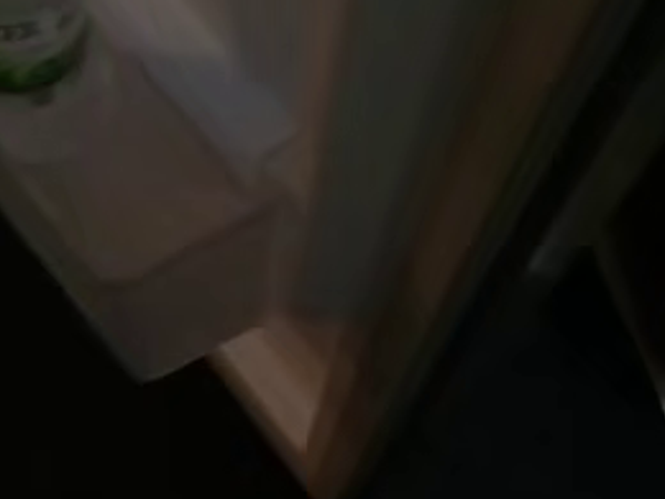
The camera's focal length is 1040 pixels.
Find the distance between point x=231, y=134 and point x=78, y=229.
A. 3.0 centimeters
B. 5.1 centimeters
B. 5.1 centimeters
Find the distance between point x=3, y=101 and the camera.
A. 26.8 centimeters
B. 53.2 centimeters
A. 26.8 centimeters
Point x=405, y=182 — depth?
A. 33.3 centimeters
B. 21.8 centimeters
B. 21.8 centimeters
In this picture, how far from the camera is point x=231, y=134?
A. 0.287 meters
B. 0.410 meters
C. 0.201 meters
A. 0.287 meters
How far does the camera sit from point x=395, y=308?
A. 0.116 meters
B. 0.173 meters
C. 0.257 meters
C. 0.257 meters
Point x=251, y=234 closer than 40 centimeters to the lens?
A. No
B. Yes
B. Yes
